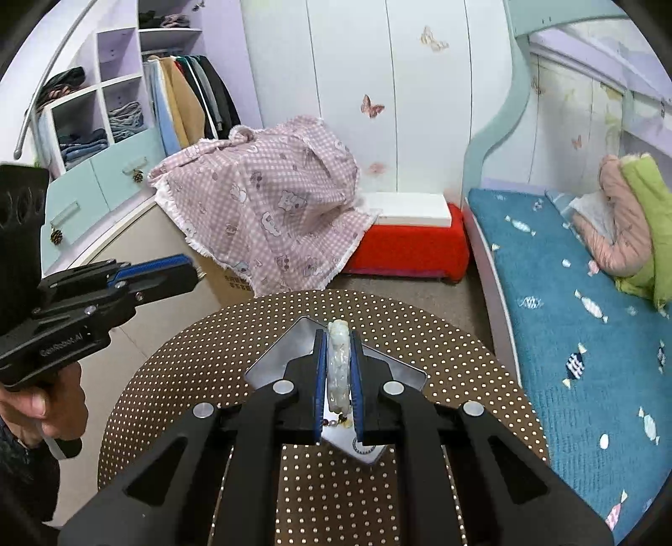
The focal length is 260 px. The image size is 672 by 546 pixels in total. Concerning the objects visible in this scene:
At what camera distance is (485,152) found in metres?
1.08

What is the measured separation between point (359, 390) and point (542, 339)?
729mm

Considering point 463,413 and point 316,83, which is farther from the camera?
point 316,83

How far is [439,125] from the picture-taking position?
3.571 ft

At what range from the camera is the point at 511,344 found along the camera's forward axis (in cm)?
58.2

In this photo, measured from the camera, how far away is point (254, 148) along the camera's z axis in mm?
762

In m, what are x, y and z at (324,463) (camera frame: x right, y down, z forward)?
(-0.011, 0.184, 0.203)

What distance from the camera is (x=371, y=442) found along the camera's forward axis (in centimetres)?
6.7

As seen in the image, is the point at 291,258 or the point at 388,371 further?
the point at 291,258

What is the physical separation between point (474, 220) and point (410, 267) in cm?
40.2

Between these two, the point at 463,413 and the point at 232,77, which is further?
the point at 232,77

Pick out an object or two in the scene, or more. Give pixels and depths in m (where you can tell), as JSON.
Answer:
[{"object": "red stool", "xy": [408, 248], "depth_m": 1.206}, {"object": "round brown dotted table", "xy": [189, 378], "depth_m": 0.291}, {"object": "blue cover", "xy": [588, 336]}, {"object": "dark bead ring", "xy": [364, 449]}, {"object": "pale white carved bangle", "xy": [339, 366]}, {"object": "white tray", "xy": [290, 345], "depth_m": 0.251}]

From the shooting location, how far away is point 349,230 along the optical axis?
1204 millimetres

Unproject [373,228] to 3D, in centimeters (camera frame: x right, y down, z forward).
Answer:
(18.0, -21.3, 119.9)

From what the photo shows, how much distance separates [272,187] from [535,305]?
3.038 feet

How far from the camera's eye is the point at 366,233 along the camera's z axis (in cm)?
120.7

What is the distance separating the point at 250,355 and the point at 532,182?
5.209ft

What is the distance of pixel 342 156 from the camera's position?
1058 mm
